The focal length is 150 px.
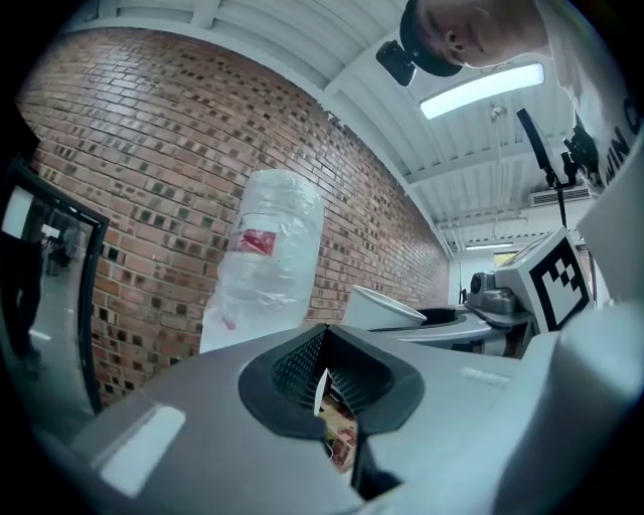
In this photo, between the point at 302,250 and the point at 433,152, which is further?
the point at 433,152

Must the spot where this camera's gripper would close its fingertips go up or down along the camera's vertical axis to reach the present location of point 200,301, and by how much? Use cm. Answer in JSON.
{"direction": "down", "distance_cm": 12.2}

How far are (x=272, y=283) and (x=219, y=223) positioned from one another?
1.421 ft

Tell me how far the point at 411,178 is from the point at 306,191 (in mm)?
2262

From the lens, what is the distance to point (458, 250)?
11.860ft

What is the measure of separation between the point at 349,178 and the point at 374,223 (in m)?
0.42

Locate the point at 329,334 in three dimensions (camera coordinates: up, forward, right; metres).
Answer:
(-0.055, 0.098, 0.004)

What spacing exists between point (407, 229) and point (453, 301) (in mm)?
3614

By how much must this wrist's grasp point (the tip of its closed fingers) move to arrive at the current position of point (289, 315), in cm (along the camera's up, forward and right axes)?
(-8.2, 21.5, -8.6)

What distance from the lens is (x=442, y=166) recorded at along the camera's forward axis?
156.3 centimetres

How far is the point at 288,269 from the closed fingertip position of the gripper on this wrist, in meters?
0.23

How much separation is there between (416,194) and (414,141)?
0.90 metres

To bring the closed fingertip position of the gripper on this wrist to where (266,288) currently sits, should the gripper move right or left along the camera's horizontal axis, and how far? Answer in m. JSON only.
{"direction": "left", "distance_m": 0.125}

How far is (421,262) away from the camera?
196.1cm

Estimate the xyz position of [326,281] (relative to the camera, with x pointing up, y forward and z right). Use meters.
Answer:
(-0.148, 0.860, 0.016)

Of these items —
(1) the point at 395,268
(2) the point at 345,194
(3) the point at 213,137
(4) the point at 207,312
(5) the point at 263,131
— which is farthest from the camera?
(1) the point at 395,268

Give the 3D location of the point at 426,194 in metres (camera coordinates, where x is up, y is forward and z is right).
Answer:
(1.067, 2.260, 1.790)

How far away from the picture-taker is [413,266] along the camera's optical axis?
1.73 metres

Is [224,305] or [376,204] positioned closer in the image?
[224,305]

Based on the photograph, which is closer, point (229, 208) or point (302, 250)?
point (302, 250)

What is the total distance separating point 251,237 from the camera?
308mm

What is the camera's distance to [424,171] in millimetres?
1769

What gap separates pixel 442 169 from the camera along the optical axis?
1561 mm

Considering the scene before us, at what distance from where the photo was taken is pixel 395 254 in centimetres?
143.1

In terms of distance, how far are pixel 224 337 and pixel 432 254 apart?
10.148 feet

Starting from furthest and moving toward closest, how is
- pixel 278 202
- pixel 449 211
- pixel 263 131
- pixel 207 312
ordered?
pixel 449 211, pixel 263 131, pixel 278 202, pixel 207 312

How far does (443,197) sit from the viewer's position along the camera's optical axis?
219.1 cm
